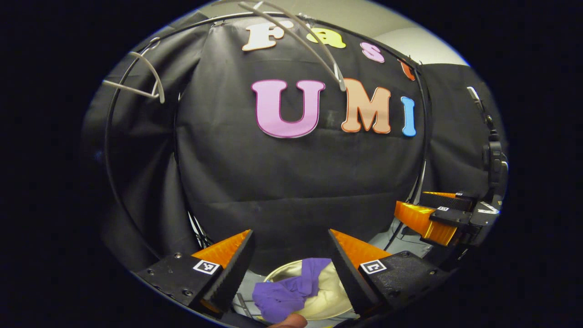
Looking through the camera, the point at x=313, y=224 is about 626 mm away.
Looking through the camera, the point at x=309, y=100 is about 507 mm away.
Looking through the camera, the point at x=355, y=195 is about 609 mm away.
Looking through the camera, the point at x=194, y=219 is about 519 mm away.
